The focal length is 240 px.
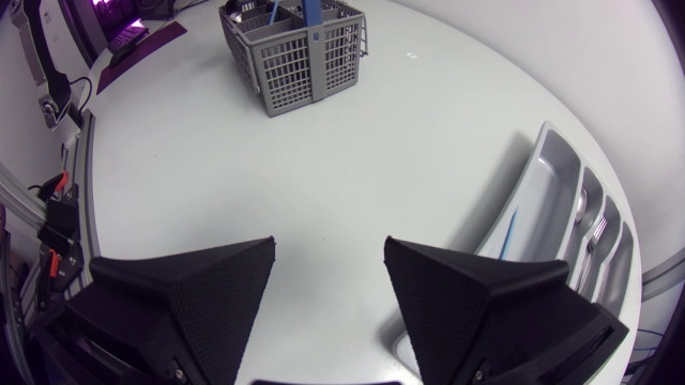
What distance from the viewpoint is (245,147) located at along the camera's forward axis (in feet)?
0.954

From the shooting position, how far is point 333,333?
7.26 inches

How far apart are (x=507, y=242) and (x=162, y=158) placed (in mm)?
459

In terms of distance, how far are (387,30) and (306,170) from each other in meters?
0.405

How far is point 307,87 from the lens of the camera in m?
0.296

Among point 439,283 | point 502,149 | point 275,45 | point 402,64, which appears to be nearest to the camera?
point 439,283

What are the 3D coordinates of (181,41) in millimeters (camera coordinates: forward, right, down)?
(507, -428, -394)

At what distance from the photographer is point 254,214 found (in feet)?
0.802

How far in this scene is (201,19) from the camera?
0.590 meters

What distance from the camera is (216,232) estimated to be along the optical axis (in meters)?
0.234

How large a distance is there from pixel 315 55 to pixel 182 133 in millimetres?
225

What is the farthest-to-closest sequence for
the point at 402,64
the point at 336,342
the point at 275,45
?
the point at 402,64
the point at 275,45
the point at 336,342

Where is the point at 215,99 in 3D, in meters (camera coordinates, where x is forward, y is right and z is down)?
(0.345, -0.188, -0.129)

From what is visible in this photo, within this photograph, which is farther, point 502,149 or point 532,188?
point 502,149

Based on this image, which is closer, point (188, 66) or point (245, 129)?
point (245, 129)

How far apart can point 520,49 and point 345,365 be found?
2.303ft

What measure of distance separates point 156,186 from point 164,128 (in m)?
0.113

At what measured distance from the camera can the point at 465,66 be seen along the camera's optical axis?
39.3 centimetres

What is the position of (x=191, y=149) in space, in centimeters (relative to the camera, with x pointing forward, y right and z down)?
(29.4, -19.5, -4.3)

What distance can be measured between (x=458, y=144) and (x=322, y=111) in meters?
0.187

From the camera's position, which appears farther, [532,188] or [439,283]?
[532,188]

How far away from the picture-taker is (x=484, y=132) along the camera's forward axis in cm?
30.2

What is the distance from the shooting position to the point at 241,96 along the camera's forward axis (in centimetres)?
34.4
